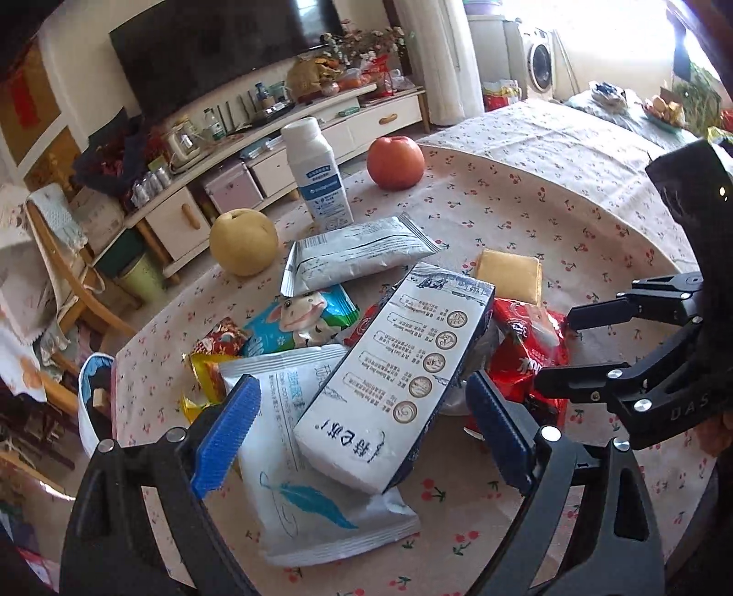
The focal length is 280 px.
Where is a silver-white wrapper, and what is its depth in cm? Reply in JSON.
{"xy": [358, 252], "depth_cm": 25.0}
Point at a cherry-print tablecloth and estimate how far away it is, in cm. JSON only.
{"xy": [527, 220], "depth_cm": 25.9}
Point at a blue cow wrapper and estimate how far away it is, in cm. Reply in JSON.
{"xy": [307, 321], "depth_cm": 21.6}
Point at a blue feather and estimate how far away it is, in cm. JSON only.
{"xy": [312, 504], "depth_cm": 11.9}
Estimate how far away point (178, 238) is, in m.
1.106
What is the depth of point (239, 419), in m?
0.087
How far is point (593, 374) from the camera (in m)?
0.095
